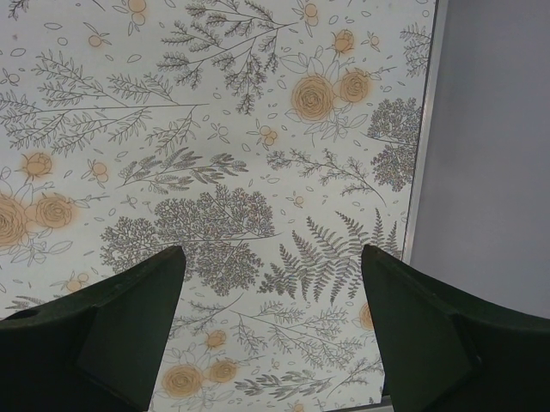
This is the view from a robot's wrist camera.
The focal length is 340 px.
Need depth of the surface at (399, 245) from the camera. Give it in centimeters.

35.7 cm

Quick one: depth of the surface at (65, 105)? Give it in centimeters.

26.0 cm

Length of the straight line joining the surface at (394, 129) and the surface at (65, 105)? Give it in centimeters.

28.6 cm

Work out which of the surface at (394, 129) and the surface at (21, 15) is closer to the camera.

The surface at (21, 15)

